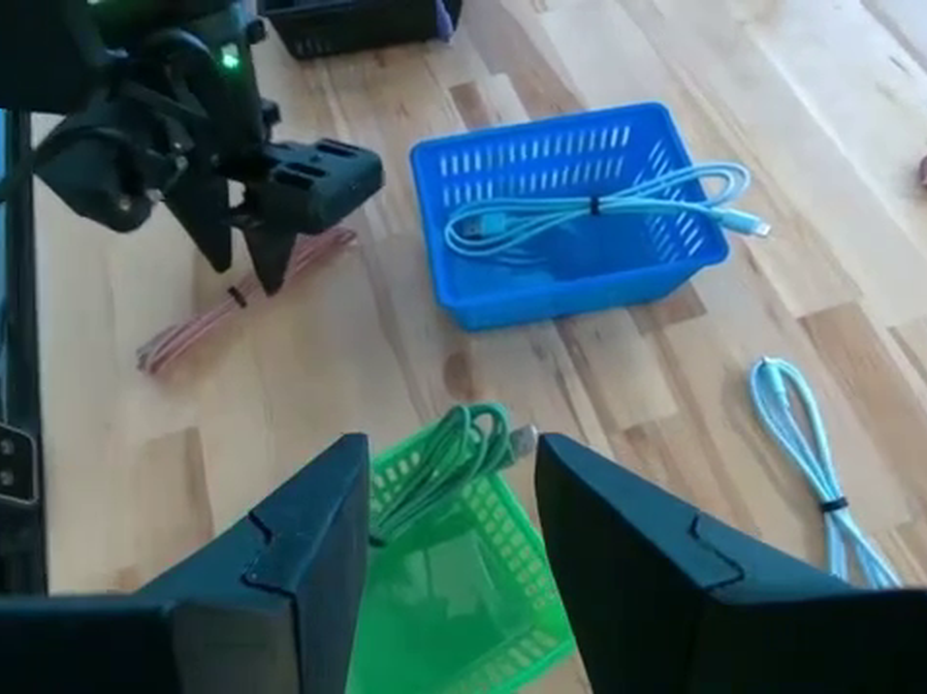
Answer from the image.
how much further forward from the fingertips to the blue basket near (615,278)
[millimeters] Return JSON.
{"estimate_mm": 224}
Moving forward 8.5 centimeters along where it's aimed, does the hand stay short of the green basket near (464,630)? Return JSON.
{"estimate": true}
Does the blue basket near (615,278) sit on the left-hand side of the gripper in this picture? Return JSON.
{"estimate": false}
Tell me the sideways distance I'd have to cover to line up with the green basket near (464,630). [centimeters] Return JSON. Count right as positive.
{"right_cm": 2.1}
